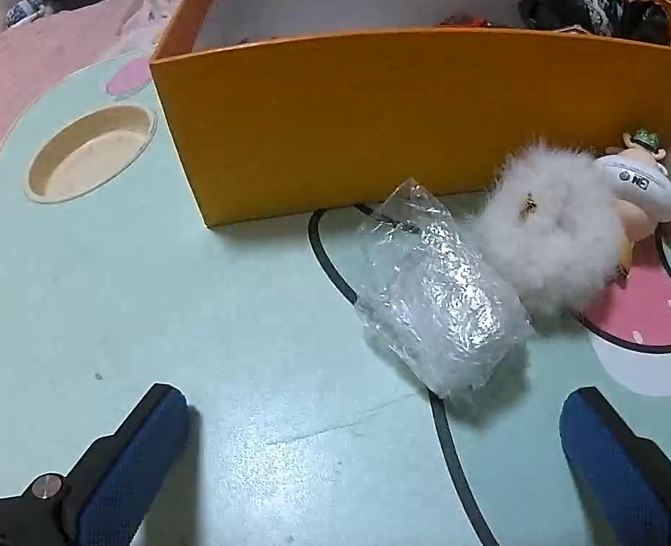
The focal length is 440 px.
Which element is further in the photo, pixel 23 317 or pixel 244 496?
pixel 23 317

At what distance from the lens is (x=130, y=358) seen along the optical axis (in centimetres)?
13.4

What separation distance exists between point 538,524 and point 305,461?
0.065 metres

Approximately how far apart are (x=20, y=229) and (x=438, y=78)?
19.5cm

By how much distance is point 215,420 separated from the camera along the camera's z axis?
0.121 metres

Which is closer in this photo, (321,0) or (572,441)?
(572,441)

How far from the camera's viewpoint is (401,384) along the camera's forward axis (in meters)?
0.124

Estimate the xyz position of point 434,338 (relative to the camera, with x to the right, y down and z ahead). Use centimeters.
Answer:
(2.3, 1.6, 10.3)

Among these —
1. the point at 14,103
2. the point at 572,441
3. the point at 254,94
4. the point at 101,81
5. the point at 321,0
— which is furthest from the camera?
the point at 14,103

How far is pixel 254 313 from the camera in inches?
5.58

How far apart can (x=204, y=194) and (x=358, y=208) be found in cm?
5.7

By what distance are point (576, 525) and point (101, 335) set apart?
160mm

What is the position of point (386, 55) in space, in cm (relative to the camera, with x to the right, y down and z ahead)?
(1.4, -6.1, 11.5)

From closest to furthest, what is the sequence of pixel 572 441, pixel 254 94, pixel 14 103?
pixel 572 441 < pixel 254 94 < pixel 14 103

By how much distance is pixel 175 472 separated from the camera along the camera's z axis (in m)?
0.111

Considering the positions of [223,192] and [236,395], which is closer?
[236,395]

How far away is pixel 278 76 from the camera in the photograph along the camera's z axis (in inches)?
4.64

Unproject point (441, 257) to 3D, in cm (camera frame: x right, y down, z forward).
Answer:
(2.6, -0.4, 10.7)

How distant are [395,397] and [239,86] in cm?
10.0

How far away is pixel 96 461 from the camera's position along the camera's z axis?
77 mm

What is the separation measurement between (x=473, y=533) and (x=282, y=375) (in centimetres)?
7.0

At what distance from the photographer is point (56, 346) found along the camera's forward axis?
0.137 m

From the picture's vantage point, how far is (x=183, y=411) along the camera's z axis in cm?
11.6
